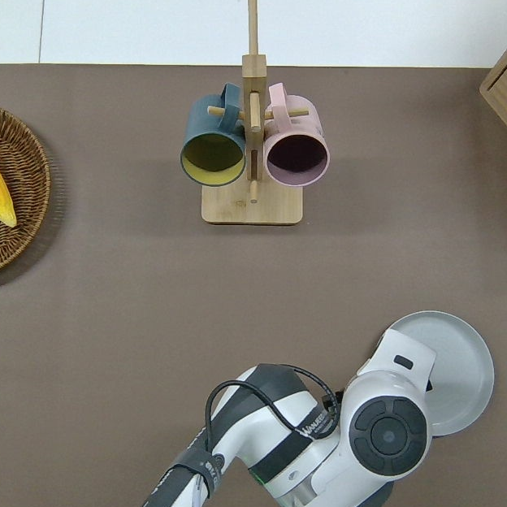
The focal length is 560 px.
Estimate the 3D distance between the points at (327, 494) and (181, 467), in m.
0.138
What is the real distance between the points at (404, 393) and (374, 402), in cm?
3.1
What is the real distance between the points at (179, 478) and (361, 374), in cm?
25.0
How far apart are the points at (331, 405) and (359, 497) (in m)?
0.226
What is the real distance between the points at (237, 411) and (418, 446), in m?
0.165
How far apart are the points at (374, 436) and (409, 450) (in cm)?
3.1
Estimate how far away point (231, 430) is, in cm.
51.7
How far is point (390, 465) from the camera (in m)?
0.485
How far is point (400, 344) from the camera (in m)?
0.641
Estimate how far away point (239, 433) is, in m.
0.519
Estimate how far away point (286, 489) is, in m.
0.533
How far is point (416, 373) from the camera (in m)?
0.630
